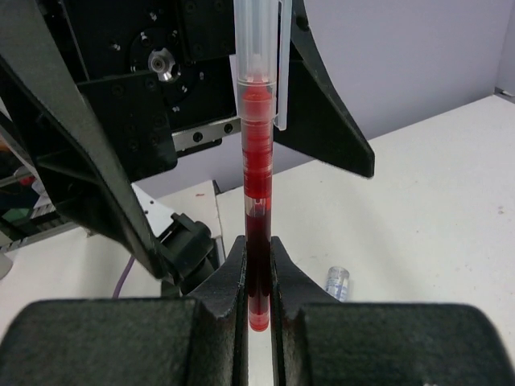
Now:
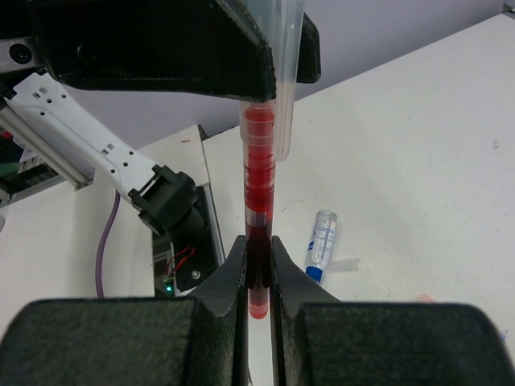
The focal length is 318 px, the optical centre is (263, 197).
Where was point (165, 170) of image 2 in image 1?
[183, 217]
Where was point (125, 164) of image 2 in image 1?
[146, 212]
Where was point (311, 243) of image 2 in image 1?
hidden
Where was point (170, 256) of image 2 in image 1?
hidden
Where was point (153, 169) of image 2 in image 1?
[171, 217]
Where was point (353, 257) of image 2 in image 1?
hidden
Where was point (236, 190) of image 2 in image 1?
hidden
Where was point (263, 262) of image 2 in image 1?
on the gripper
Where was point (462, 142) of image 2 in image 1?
[468, 206]
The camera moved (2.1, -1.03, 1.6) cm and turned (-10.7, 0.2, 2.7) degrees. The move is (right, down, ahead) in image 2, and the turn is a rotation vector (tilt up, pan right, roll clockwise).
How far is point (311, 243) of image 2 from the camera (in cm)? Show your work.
Same point in image 1: hidden, so can't triangulate
Estimated depth ≈ 45.1 cm
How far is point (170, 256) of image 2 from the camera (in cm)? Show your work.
Same point in image 1: hidden, so can't triangulate
Estimated depth ≈ 53.5 cm
